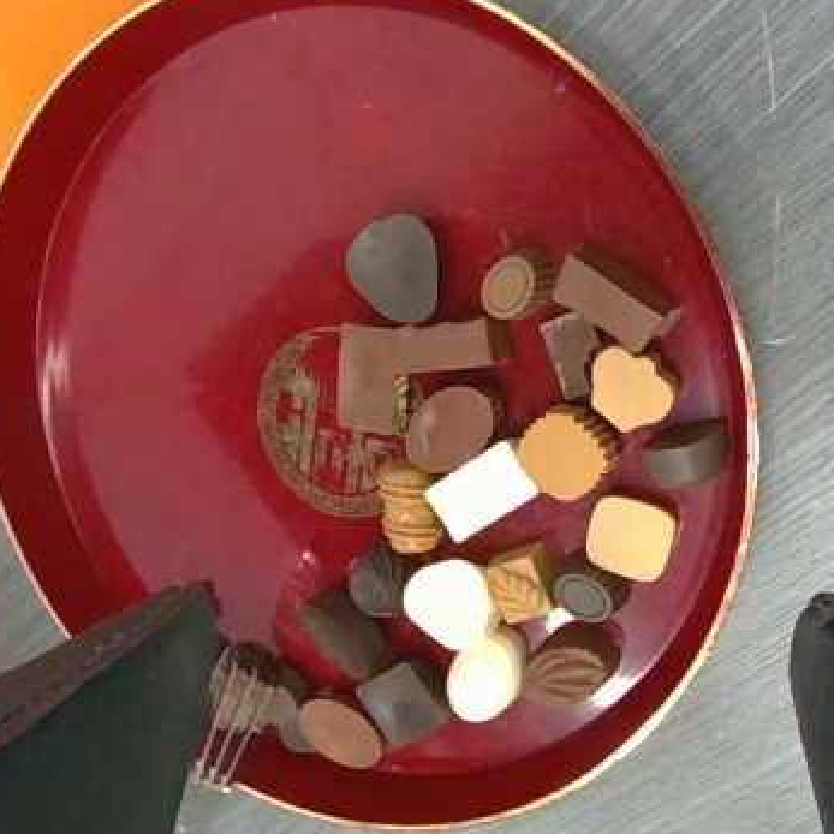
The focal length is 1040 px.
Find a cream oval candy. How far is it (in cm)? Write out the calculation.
Pixel: (486, 671)
Endpoints: (450, 701), (525, 654)
Size in pixels = √((525 − 450)² + (701 − 654)²) = 89 px
Real size ≈ 3.3 cm
Depth = focal length × real size / size in pixels = 1040 × 3.3 / 89 = 38.6 cm
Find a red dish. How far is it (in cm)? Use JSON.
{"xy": [318, 94], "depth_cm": 34.8}
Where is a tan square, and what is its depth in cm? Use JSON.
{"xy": [522, 568], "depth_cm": 35.0}
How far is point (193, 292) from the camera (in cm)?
38.7
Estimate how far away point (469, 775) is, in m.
0.393
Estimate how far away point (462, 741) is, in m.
0.394
